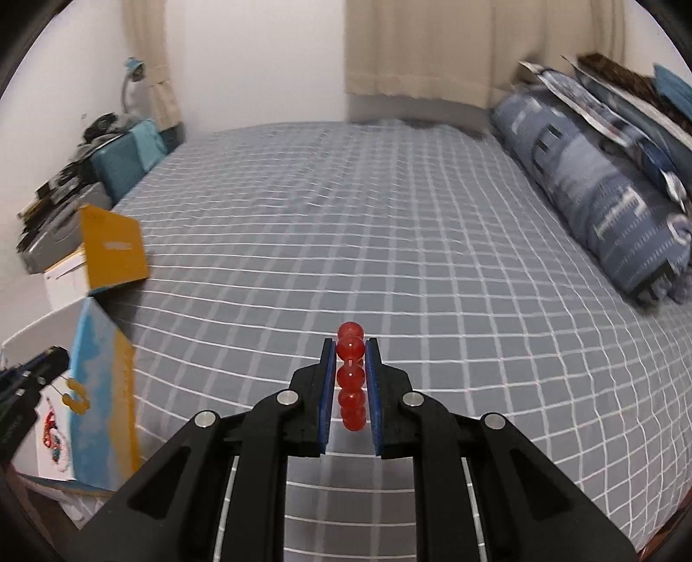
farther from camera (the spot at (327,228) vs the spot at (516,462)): spot at (327,228)
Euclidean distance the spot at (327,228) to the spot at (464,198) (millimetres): 353
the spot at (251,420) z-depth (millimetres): 60
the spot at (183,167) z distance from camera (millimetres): 799
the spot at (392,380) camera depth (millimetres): 84
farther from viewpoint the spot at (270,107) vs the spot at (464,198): spot at (270,107)
